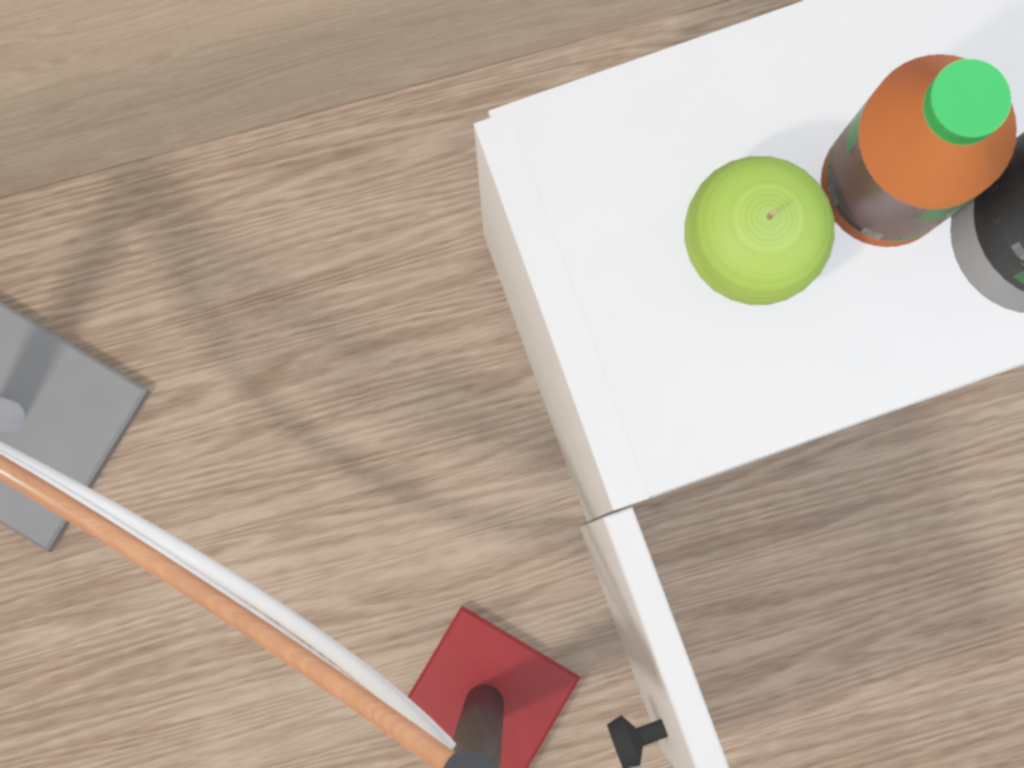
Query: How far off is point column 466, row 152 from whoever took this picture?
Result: Its depth is about 106.2 centimetres.
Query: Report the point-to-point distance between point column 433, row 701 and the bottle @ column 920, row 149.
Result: Around 49.3 centimetres, point to point.
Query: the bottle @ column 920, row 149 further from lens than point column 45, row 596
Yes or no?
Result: No.
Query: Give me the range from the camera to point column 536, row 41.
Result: That's 171.6 centimetres.
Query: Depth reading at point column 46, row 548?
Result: 102.3 centimetres.
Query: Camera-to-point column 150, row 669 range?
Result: About 103.0 centimetres.
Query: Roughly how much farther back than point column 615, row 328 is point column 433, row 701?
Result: Close to 23.6 centimetres.
